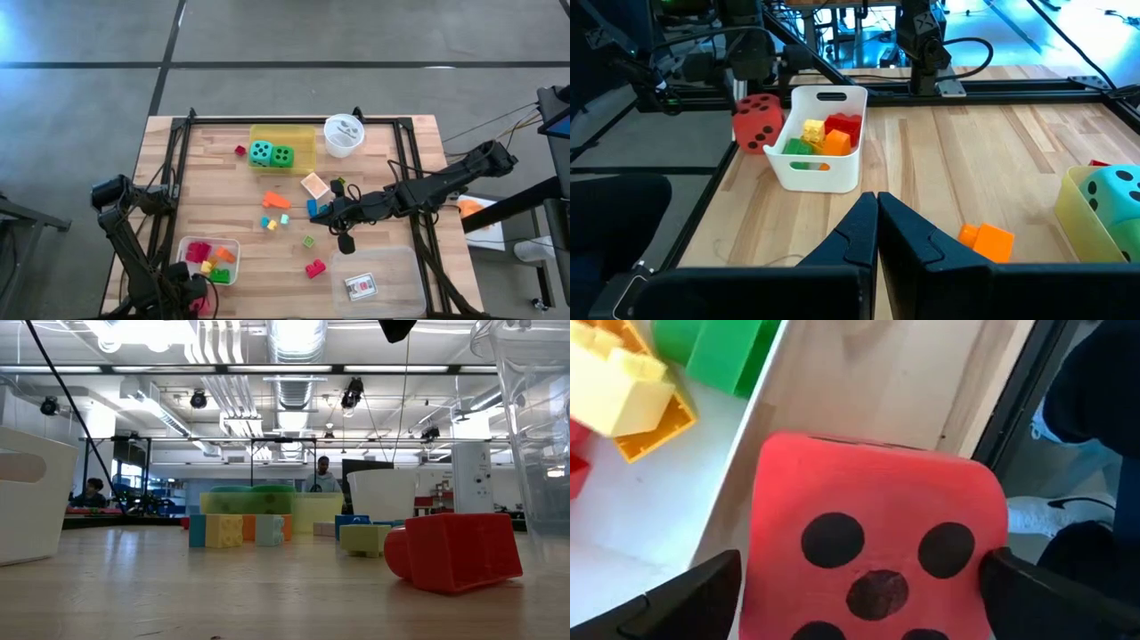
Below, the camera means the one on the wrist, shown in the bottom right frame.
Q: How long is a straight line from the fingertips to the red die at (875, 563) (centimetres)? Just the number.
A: 1.0
